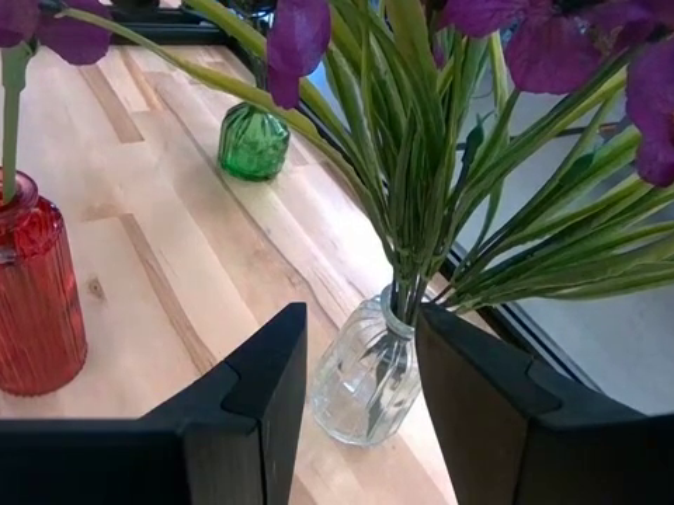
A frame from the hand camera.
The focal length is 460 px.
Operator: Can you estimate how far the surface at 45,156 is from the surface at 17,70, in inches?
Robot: The 3D distance between the surface at 17,70 and the surface at 45,156 comes to 11.5 in.
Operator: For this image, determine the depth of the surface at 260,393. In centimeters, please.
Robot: From the lens, the surface at 260,393 is about 6.3 cm away.
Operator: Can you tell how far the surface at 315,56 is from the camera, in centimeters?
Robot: Relative to the camera, the surface at 315,56 sits at a depth of 8.5 cm.
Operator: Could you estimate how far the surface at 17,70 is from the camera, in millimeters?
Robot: The surface at 17,70 appears at a camera distance of 145 mm.
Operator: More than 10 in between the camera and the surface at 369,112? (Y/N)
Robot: N
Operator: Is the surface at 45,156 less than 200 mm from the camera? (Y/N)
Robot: N
